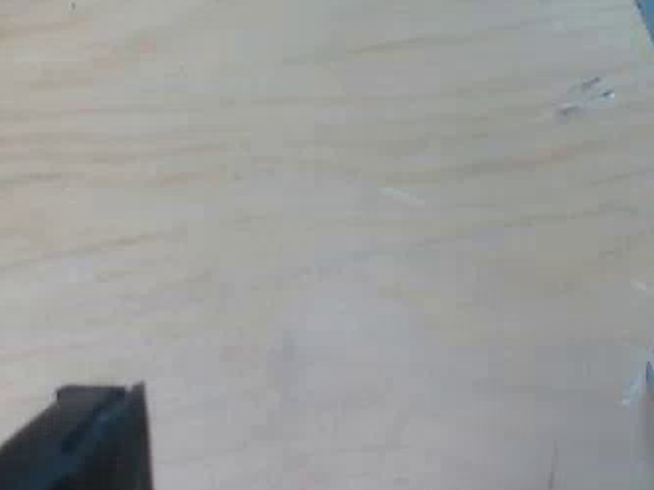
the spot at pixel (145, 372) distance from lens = 290 mm
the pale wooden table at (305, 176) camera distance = 310 mm
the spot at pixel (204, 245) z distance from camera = 303 mm
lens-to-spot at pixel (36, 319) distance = 298 mm
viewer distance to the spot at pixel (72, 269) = 303 mm
